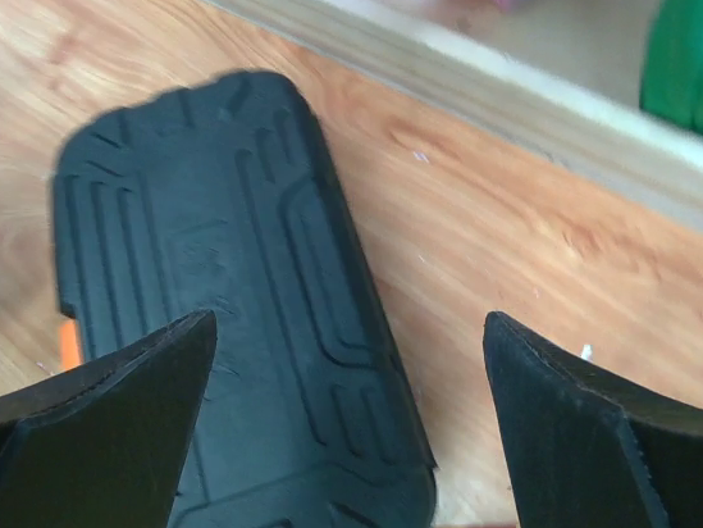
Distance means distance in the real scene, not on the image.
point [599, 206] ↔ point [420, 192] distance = 10.8 centimeters
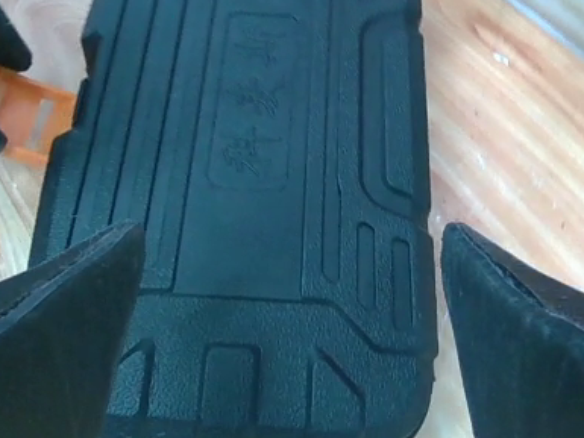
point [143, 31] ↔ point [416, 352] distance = 15.8 centimeters
